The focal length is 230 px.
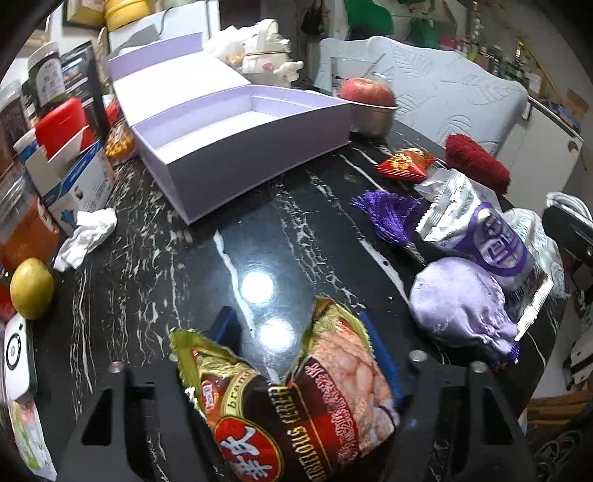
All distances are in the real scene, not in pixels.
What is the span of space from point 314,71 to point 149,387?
8.866 feet

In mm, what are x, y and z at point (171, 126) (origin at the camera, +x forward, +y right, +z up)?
(274, -191, 192)

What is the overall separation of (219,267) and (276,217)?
6.0cm

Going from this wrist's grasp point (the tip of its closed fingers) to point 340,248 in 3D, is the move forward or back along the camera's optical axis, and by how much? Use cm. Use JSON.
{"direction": "forward", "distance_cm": 2.5}

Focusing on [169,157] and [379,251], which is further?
[169,157]

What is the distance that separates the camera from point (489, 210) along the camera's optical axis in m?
0.10

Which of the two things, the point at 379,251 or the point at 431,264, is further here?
the point at 379,251

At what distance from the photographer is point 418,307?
111 mm

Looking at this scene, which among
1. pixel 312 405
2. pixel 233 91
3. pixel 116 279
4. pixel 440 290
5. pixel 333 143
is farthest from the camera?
pixel 233 91

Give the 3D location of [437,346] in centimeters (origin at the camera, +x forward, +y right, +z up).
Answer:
(10.8, 8.5, -5.7)

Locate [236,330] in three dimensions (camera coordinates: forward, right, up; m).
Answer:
(0.117, -0.033, -0.044)

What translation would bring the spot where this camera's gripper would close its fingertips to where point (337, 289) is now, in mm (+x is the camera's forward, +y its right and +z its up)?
(6, 26, 11)

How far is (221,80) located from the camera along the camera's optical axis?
305 mm

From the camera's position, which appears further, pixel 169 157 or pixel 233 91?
pixel 233 91

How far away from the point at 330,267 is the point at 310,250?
1.9 centimetres

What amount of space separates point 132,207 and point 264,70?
0.33 metres

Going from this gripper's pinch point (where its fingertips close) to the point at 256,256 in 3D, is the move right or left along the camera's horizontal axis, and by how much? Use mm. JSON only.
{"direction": "left", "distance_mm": 26}

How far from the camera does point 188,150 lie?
0.852 feet

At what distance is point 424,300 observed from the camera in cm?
11.1

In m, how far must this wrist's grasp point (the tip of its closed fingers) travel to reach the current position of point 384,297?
0.06

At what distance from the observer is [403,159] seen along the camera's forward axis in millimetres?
190

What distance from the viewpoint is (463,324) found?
0.294 feet

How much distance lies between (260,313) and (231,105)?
362 mm

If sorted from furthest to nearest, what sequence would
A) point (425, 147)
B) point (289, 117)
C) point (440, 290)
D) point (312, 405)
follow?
point (425, 147) → point (289, 117) → point (440, 290) → point (312, 405)

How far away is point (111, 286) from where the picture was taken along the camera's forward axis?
135mm

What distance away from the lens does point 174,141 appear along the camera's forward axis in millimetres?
287

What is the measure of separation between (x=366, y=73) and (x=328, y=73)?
0.66 metres
